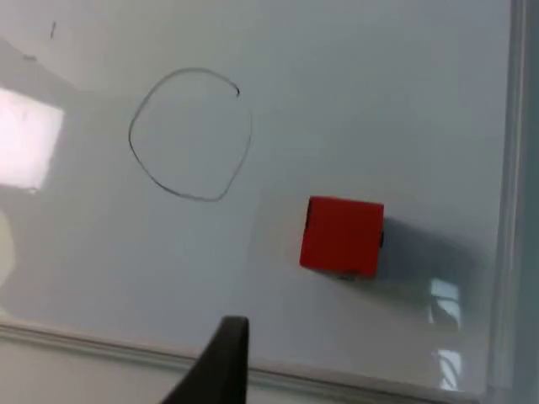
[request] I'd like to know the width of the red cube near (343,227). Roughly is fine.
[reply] 5 centimetres
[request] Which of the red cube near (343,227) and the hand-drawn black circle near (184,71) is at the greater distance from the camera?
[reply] the hand-drawn black circle
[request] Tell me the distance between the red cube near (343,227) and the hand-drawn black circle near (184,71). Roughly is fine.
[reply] 21 centimetres
